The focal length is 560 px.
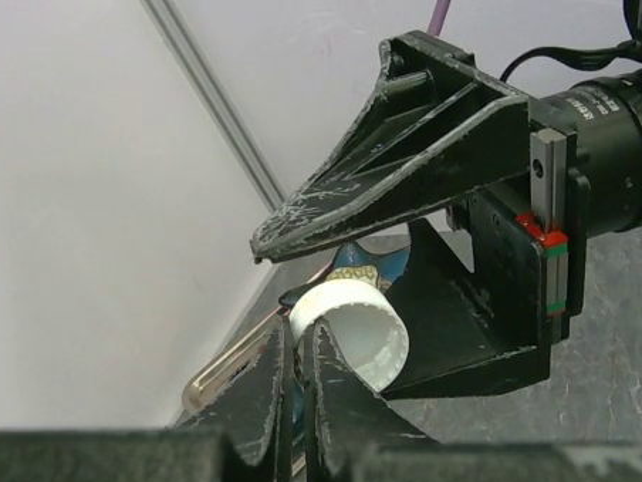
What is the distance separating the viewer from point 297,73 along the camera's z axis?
2.563ft

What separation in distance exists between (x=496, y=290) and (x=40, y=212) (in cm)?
58.7

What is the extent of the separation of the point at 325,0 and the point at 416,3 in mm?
115

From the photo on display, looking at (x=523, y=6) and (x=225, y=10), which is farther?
(x=225, y=10)

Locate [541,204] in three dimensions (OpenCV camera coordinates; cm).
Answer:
(6.8, -1.1, 17.2)

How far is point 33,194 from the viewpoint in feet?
2.089

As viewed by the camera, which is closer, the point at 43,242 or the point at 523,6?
the point at 523,6

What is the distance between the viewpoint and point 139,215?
75.3 cm

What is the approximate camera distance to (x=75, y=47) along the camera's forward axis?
2.274 ft

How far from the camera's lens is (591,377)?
52.1cm

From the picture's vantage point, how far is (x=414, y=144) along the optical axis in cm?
16.9

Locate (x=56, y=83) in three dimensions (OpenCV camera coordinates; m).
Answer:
(-0.320, -0.190, 0.669)

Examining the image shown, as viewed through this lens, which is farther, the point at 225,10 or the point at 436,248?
the point at 225,10

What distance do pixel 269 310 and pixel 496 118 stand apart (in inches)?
28.83

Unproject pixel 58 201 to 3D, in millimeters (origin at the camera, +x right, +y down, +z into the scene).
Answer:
(-315, -48, 662)

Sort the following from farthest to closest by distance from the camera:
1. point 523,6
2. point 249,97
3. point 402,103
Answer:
point 249,97 → point 523,6 → point 402,103

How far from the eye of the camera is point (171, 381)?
775 millimetres

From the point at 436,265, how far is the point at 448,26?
0.502 metres

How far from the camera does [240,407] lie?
89 millimetres

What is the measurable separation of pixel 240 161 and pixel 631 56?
742 millimetres

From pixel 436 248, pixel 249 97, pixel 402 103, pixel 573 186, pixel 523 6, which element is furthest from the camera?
pixel 249 97

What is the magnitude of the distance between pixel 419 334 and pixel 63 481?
0.175 meters

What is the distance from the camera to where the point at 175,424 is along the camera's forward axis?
2.426 ft
